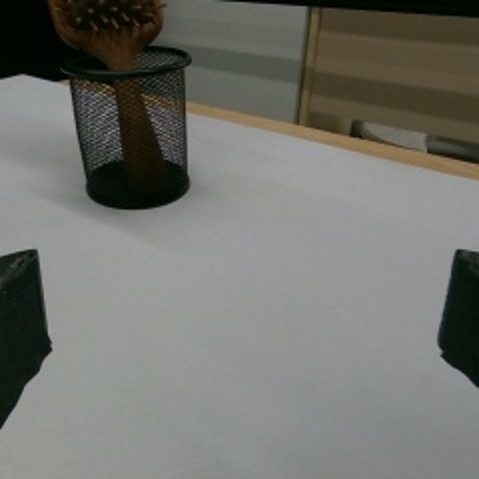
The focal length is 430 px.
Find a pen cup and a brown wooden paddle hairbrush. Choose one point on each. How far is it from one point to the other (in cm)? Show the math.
Pen cup: at (128, 102), depth ~ 28.2 cm
Brown wooden paddle hairbrush: at (108, 26), depth ~ 30.2 cm
Offset in the image plane ~ 6.2 cm
Depth offset = 30.2 - 28.2 = 2.0 cm
Total distance = sqrt(offset in the image plane**2 + depth offset**2) = sqrt(6.2**2 + 2.0**2) = 6.5 cm
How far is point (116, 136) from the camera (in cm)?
29.3
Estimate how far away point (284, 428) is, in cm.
17.1
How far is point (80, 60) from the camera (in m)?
0.31
